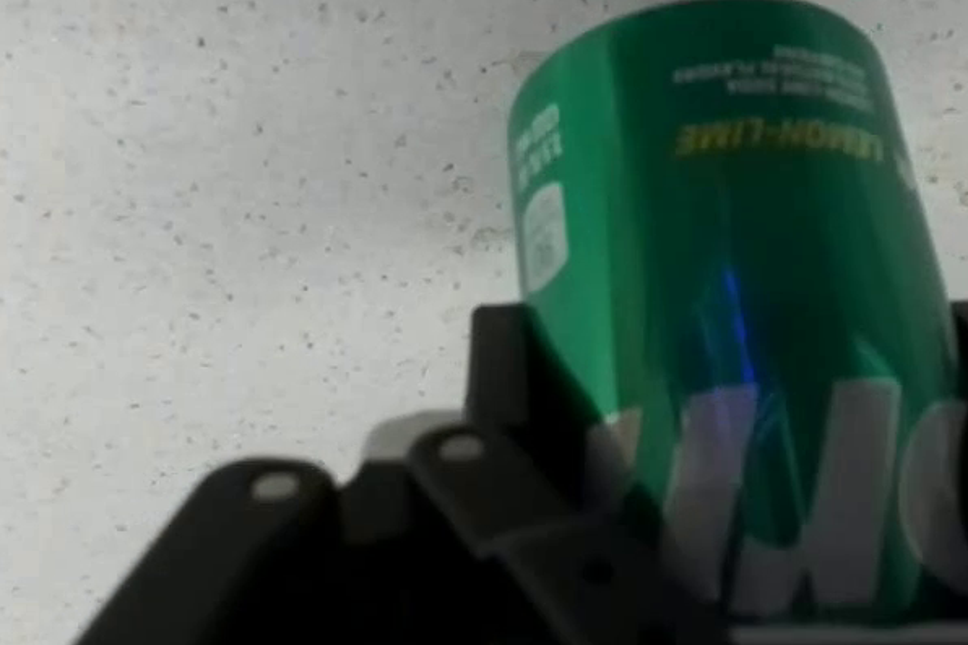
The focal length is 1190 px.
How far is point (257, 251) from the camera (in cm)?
33.2
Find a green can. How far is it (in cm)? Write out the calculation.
Pixel: (734, 290)
Opposite edges: (568, 380), (941, 282)
Span in pixels = sqrt((941 - 568)^2 + (380 - 282)^2) = 386 px
Physical span ≈ 4.7 cm
Depth = focal length * physical span / span in pixels = 1190 * 4.7 / 386 = 14.5 cm
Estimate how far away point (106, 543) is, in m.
0.413
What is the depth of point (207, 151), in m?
0.306
